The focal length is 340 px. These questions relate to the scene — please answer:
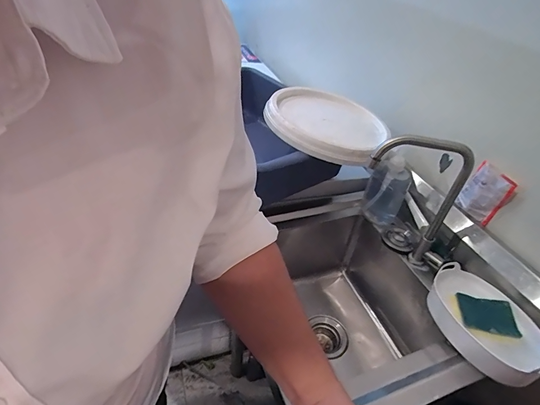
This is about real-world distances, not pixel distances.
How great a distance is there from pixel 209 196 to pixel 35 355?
141 mm

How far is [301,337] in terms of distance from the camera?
365 millimetres

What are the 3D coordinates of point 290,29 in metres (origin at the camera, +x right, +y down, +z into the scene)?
(0.077, -0.634, 1.239)

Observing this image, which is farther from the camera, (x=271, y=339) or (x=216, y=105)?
(x=271, y=339)

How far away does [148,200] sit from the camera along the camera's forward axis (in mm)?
217

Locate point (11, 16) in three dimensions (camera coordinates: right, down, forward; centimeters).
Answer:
(-9.1, -6.6, 11.9)

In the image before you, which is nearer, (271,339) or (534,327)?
(271,339)

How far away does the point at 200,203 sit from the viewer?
0.838 feet

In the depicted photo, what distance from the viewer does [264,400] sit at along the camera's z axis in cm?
119.8

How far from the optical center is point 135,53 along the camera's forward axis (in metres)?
0.190

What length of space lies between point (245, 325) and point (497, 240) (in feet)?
1.819

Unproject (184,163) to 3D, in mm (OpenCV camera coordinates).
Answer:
(-59, -27, 231)

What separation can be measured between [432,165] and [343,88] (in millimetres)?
448

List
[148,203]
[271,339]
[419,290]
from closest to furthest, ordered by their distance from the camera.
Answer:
[148,203] → [271,339] → [419,290]

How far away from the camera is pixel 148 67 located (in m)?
0.197

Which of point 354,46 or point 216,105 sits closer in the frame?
point 216,105

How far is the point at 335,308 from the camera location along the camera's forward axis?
94.0 cm

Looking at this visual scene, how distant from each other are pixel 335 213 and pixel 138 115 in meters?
0.715

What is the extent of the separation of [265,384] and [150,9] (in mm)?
1310

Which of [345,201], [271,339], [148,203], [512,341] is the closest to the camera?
[148,203]

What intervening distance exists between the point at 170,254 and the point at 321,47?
1095 mm

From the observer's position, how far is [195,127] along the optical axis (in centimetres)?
23.4

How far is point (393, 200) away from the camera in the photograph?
0.854 m
